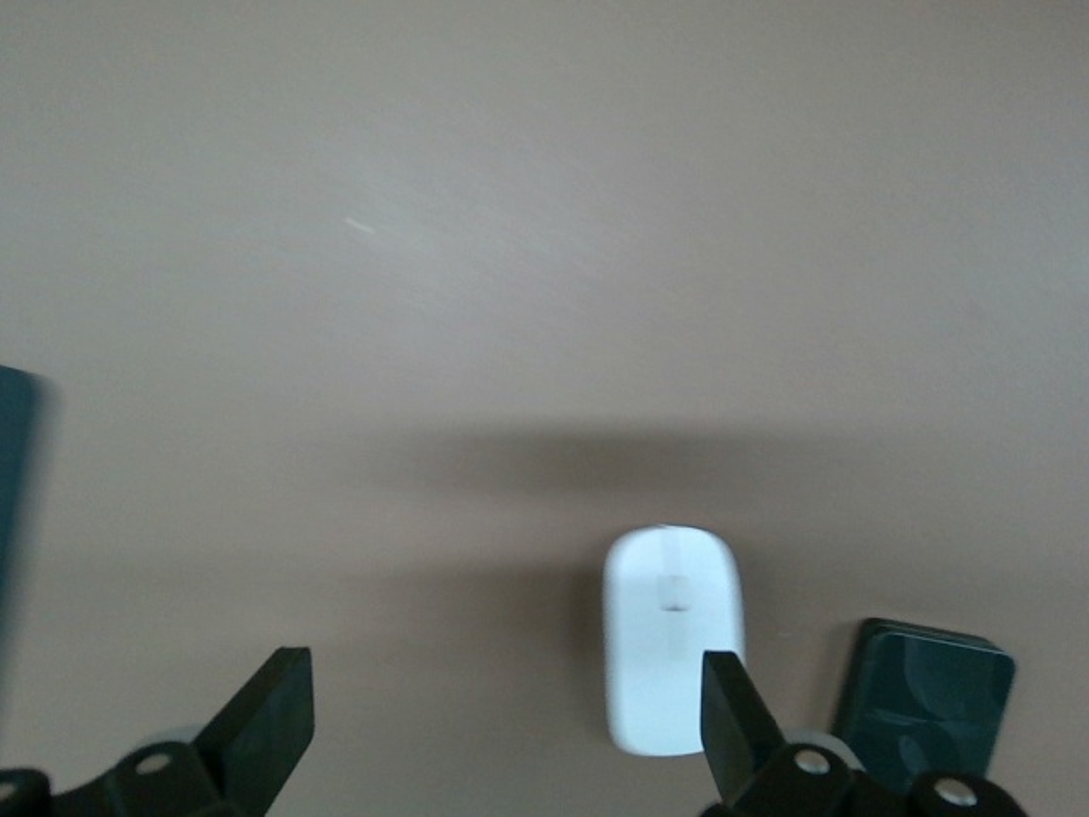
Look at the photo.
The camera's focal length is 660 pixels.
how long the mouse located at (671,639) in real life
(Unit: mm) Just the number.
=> 115
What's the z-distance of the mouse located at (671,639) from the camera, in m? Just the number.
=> 0.312
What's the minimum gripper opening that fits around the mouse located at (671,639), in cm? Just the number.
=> 6.9
